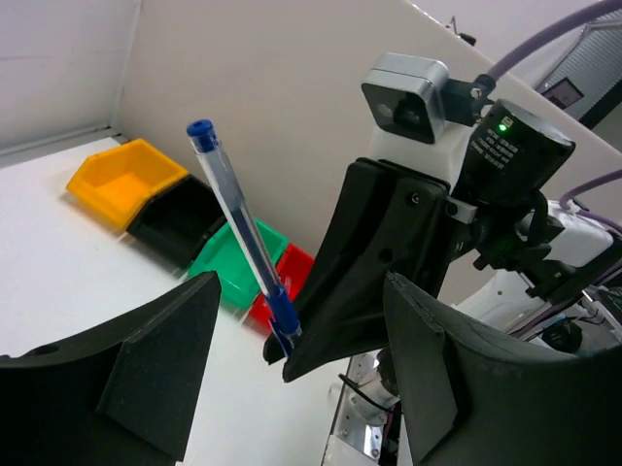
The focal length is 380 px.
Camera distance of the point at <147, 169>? 0.78 m.
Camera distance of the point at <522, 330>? 0.81 m.
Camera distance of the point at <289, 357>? 0.19 m.
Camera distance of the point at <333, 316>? 0.20 m.
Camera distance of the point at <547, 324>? 0.81 m.
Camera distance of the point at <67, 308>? 0.52 m.
